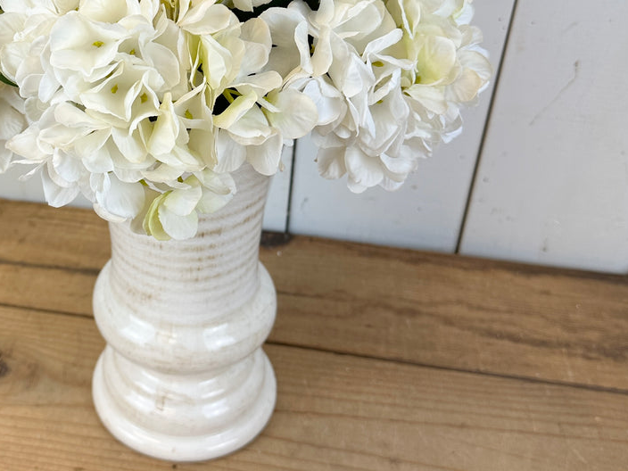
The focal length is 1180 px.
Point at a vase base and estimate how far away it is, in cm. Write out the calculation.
Position in the image: (185, 407)
Edges: (95, 405), (273, 407)
Size in pixels = √((273 − 95)² + (407 − 405)²) = 178 px
Actual size ≈ 11.7 cm
Distance = focal length × actual size ÷ size in pixels = 1180 × 11.7 ÷ 178 = 77.6 cm
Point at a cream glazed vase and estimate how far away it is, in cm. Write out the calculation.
Position in the image: (187, 334)
Edges: (164, 458), (242, 169)
Size in pixels = √((242 − 164)² + (458 − 169)²) = 299 px
Actual size ≈ 19.1 cm
Distance = focal length × actual size ÷ size in pixels = 1180 × 19.1 ÷ 299 = 75.4 cm
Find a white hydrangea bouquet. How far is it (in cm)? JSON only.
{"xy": [181, 28], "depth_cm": 59.4}
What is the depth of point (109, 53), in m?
0.581
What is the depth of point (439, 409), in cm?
81.0
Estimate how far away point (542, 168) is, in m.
0.918
